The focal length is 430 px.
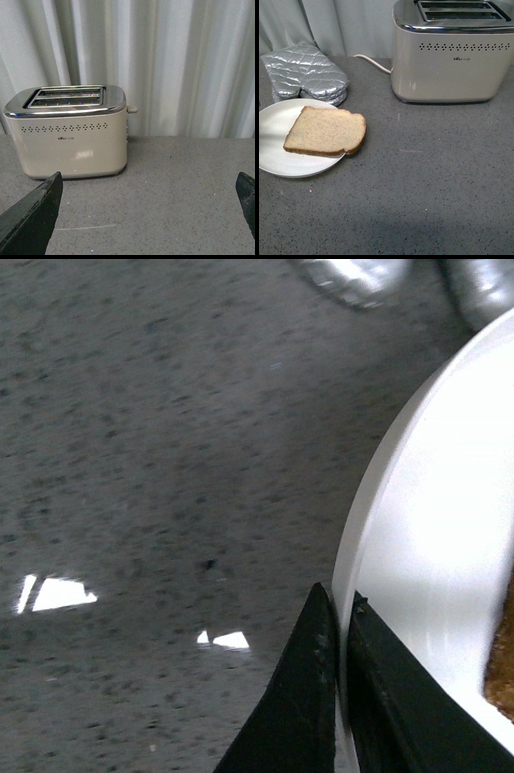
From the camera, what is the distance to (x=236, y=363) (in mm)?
139

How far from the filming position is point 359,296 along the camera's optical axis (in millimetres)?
138

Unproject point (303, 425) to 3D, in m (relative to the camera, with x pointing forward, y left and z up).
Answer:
(0.144, -0.016, 0.030)

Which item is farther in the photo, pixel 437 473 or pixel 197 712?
pixel 197 712

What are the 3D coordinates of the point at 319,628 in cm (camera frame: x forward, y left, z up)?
(8.1, -1.2, -2.1)

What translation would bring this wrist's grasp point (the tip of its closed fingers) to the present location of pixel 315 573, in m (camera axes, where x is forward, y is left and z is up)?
(0.045, -0.002, 0.000)

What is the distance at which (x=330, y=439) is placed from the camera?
0.15m

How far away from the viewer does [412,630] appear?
4.58 inches

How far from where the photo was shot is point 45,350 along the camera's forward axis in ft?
0.41

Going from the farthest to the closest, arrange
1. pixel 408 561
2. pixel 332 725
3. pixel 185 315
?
pixel 185 315 > pixel 408 561 > pixel 332 725

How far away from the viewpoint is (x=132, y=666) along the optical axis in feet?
0.43

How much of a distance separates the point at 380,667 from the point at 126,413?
10.2 cm

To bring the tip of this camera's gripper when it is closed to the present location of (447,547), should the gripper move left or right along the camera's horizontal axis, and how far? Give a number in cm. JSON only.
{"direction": "right", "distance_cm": 3.7}

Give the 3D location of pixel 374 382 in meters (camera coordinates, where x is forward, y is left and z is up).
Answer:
(0.150, -0.042, 0.048)

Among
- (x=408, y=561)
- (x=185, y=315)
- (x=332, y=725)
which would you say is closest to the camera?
(x=332, y=725)

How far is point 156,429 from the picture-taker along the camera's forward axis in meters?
0.13

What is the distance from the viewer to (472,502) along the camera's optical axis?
121 mm

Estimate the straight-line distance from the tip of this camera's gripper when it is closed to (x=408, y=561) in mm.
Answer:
28

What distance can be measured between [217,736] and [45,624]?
6.4 cm

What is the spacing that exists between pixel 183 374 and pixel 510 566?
0.12 m

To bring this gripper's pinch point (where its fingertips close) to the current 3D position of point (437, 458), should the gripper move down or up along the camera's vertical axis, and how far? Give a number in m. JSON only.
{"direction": "up", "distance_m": 0.036}

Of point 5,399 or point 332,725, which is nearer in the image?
point 332,725

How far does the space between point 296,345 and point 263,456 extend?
39mm

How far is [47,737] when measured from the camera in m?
0.13

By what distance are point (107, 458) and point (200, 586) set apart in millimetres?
48

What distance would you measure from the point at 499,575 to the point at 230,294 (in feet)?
0.41
